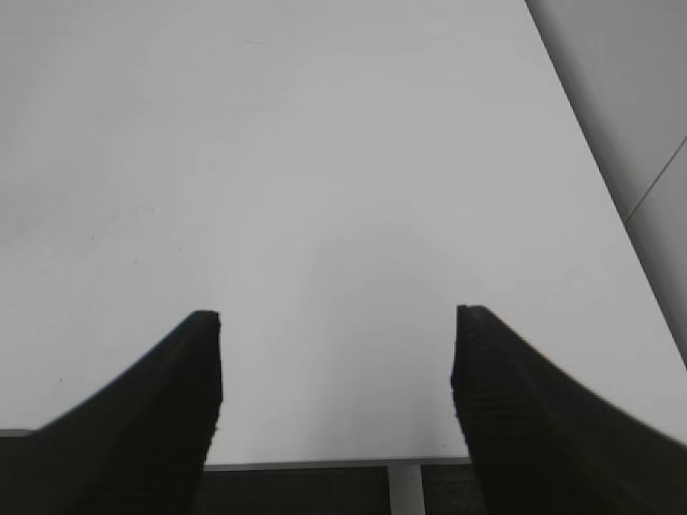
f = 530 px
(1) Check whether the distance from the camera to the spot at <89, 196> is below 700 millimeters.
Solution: Yes.
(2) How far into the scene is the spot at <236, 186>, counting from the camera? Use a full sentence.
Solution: From the lens, the spot at <236, 186> is about 458 millimeters away.
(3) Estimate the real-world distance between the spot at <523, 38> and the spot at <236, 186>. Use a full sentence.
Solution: distance from the spot at <523, 38> to the spot at <236, 186> is roughly 372 millimeters
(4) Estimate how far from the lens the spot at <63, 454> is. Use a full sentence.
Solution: Seen from the camera, the spot at <63, 454> lies at a depth of 67 millimeters.
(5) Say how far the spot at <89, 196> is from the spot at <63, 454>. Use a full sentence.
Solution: From the spot at <89, 196> to the spot at <63, 454> it is 424 millimeters.
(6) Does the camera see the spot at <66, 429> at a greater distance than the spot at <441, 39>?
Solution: No.
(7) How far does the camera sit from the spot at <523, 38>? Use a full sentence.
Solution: The distance between the camera and the spot at <523, 38> comes out to 597 millimeters.
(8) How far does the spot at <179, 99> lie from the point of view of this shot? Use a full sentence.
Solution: The distance between the camera and the spot at <179, 99> comes out to 521 millimeters.
